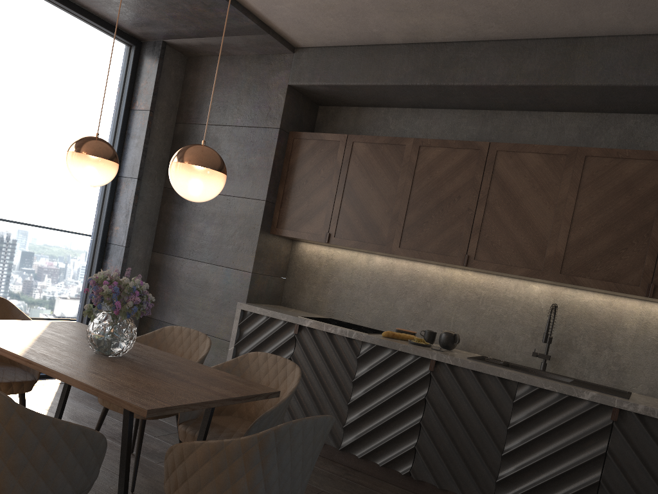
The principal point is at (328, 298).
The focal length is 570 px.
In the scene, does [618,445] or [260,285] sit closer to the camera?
[618,445]

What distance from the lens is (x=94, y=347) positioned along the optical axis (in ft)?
8.25

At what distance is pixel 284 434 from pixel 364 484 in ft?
6.89

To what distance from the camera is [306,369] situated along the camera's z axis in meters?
4.26

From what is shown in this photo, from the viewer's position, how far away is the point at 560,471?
332 centimetres

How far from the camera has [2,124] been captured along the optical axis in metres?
4.19

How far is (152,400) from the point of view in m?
2.00

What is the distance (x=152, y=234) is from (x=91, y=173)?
2.63m

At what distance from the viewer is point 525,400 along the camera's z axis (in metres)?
3.46

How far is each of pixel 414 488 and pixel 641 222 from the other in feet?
7.20

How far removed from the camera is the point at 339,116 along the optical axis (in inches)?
193

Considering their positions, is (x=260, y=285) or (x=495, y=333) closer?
(x=495, y=333)

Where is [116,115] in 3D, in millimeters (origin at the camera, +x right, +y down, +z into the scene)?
(-1865, -1611, 4983)

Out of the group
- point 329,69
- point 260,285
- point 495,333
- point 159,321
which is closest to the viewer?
point 495,333

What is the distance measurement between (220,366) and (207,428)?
58 cm

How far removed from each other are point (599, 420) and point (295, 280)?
2.71 m

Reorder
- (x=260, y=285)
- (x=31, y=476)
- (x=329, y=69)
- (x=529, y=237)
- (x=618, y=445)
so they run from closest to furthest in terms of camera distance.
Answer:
1. (x=31, y=476)
2. (x=618, y=445)
3. (x=529, y=237)
4. (x=329, y=69)
5. (x=260, y=285)

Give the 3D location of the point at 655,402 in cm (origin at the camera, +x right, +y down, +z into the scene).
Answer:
(194, 61, 337)

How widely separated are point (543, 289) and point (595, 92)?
130 centimetres

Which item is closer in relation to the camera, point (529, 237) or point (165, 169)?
point (529, 237)

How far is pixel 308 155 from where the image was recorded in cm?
463

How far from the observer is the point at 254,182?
15.5ft

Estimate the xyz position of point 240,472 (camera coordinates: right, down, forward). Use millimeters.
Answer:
(-289, 567, 1856)
